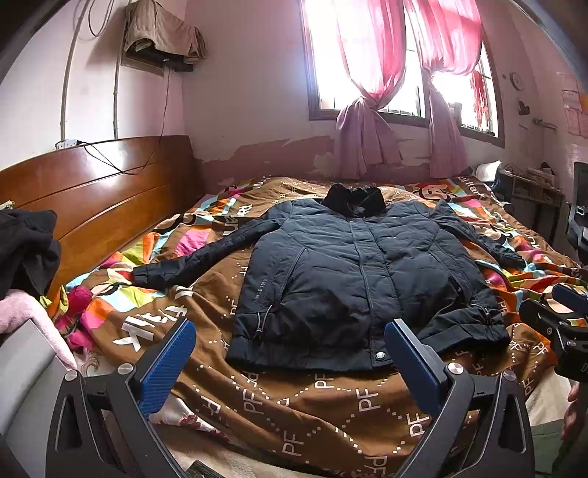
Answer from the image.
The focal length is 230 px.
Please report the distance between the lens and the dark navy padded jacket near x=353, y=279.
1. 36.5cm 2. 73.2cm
1. 36.5cm
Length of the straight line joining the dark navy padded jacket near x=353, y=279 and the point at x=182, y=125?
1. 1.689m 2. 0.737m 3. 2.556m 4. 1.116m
1. 1.689m
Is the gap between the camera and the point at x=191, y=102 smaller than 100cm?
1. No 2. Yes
1. No
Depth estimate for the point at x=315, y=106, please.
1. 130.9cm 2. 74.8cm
1. 130.9cm
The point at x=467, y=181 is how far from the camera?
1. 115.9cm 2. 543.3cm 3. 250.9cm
1. 115.9cm
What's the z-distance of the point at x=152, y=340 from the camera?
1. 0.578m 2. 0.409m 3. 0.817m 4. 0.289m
4. 0.289m
